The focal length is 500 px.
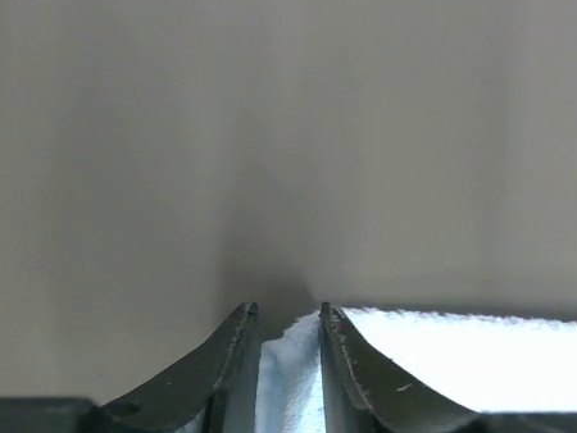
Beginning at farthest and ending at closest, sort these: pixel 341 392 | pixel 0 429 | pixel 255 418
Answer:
pixel 255 418 > pixel 341 392 > pixel 0 429

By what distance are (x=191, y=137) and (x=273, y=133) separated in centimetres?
2.4

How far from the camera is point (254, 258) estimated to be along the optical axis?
14.9 centimetres

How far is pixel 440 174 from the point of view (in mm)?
164

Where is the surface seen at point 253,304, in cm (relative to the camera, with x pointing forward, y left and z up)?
(14.8, 1.1, -2.6)

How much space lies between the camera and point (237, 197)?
0.148 metres

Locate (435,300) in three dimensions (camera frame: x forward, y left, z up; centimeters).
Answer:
(16.4, -4.8, -2.8)

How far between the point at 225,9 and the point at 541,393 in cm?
16.1

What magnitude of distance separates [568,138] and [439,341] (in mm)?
85

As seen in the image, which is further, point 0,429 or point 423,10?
point 423,10

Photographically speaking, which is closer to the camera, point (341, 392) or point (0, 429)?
point (0, 429)

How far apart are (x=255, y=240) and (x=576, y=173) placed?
11.7cm

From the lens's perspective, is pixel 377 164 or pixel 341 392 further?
pixel 377 164

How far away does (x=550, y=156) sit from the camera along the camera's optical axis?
174mm

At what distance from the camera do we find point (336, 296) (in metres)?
0.156

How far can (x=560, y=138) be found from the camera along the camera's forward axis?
175 millimetres

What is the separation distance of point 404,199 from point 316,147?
33 mm

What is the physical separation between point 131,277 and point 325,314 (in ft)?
0.182

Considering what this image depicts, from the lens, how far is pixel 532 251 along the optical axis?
0.173 metres

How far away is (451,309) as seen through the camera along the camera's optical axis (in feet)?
0.545

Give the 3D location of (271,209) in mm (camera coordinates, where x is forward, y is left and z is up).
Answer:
(150, 5, 2)

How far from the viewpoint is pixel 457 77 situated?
0.541ft

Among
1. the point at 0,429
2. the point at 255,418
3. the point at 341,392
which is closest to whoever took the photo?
the point at 0,429
